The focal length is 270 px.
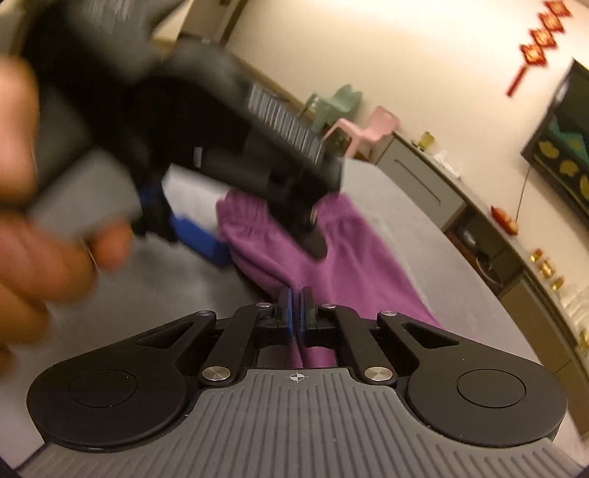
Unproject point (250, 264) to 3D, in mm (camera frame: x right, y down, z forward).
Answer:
(-36, 21, 192)

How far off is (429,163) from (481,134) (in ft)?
1.645

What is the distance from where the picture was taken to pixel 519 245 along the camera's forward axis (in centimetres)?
122.3

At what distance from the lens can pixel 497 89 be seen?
49.22 inches

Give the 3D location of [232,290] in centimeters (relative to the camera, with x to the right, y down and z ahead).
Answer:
(-5.0, 4.1, 19.5)

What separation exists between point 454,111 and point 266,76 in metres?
2.336

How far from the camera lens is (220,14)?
333.3 centimetres

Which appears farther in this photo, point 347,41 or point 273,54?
point 273,54

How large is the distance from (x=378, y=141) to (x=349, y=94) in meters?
0.564

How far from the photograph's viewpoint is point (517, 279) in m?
1.024

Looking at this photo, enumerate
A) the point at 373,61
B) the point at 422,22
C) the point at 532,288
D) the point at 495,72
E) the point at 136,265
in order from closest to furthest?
the point at 136,265 < the point at 532,288 < the point at 495,72 < the point at 422,22 < the point at 373,61

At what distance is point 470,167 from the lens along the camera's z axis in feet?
4.901

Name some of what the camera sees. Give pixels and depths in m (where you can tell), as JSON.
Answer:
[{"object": "green chair", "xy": [339, 99], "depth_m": 2.121}, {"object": "pink chair", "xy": [372, 125], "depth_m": 1.913}, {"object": "trousers", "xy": [353, 265]}]

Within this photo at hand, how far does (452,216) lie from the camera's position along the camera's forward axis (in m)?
1.309

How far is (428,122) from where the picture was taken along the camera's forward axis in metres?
1.676

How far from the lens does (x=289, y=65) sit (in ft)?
8.762

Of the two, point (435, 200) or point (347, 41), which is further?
point (347, 41)

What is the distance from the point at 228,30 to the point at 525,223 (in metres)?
4.631
